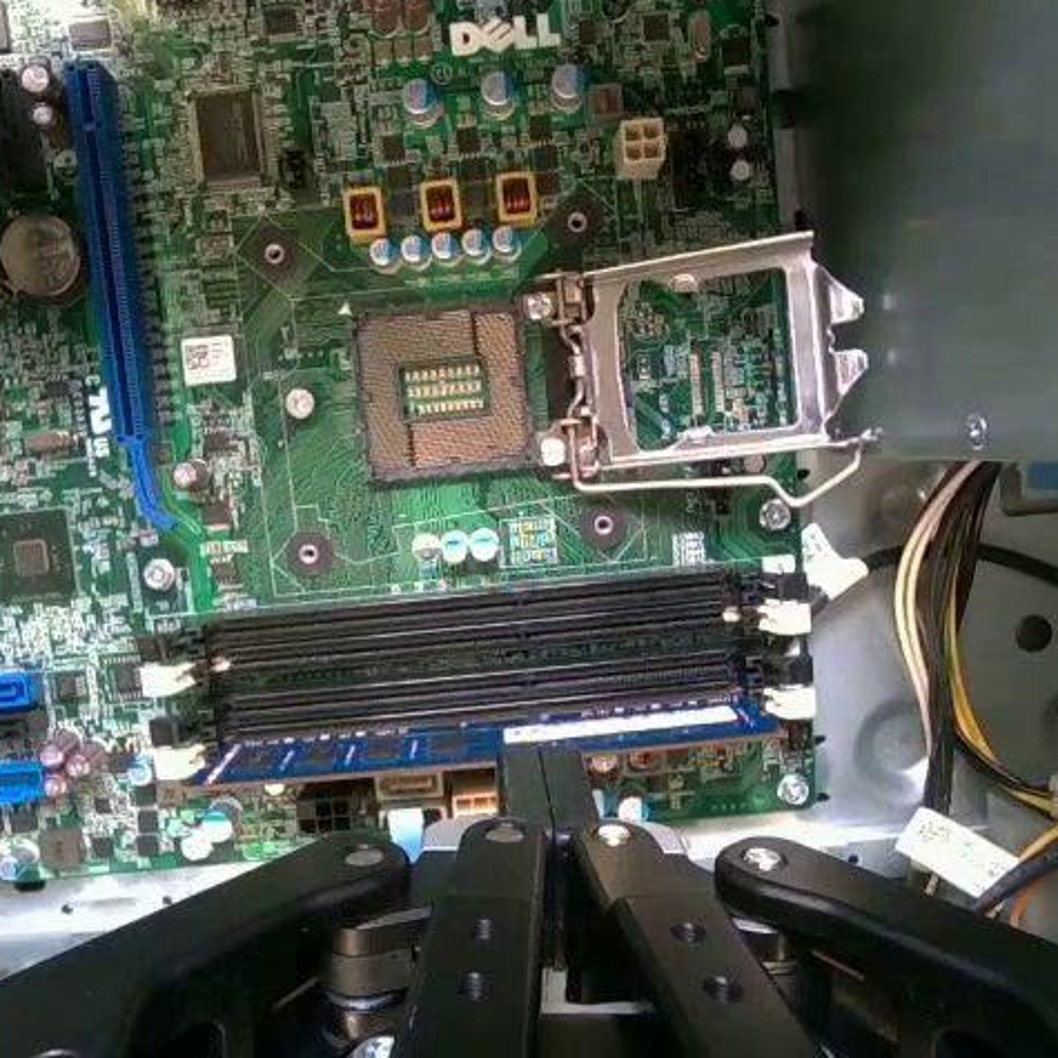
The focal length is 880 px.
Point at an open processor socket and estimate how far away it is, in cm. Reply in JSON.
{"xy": [451, 393], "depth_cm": 22.0}
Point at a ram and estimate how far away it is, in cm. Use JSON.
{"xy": [339, 756], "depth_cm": 20.8}
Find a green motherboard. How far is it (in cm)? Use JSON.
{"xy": [317, 324], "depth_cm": 21.9}
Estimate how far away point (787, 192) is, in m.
0.220
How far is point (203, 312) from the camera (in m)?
0.219
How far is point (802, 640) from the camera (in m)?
0.214
